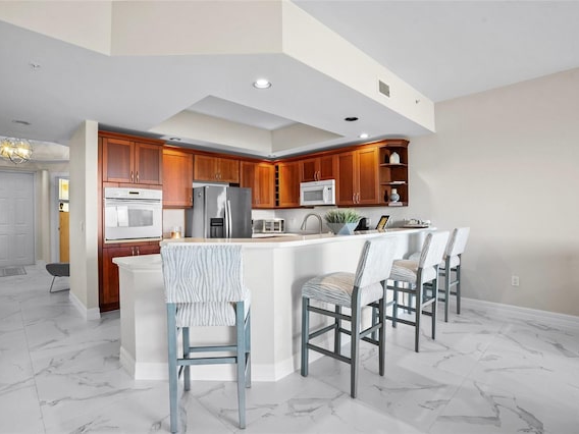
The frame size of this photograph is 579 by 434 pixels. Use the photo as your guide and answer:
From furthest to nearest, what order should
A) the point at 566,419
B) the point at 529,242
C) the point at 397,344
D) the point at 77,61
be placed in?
1. the point at 529,242
2. the point at 397,344
3. the point at 77,61
4. the point at 566,419

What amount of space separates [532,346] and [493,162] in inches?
80.8

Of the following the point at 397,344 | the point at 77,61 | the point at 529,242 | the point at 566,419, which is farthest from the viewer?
the point at 529,242

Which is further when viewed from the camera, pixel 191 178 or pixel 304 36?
pixel 191 178

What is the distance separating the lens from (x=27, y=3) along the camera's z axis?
185 centimetres

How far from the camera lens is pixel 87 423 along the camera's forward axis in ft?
5.82

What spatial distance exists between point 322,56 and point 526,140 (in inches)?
105

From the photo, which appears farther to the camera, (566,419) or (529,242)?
(529,242)

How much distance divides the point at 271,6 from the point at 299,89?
73 cm

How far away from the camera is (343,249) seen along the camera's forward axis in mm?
2878

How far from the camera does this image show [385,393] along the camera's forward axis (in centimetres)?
205

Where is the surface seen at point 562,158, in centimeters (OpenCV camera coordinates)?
(287, -62, 330)

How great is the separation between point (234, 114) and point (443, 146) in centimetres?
289

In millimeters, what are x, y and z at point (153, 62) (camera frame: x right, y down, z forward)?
(-966, -1096, 2233)

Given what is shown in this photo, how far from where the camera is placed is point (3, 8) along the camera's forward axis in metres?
1.78

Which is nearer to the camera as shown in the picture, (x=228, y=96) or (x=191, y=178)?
(x=228, y=96)

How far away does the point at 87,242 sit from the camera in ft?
12.0

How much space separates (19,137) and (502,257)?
6.31 metres

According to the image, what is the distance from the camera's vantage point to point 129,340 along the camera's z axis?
7.80ft

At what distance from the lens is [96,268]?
147 inches

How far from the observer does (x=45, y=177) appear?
7.35 meters

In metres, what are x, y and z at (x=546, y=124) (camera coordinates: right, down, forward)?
(2.78, -1.00, 3.39)

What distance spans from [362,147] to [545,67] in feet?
7.13
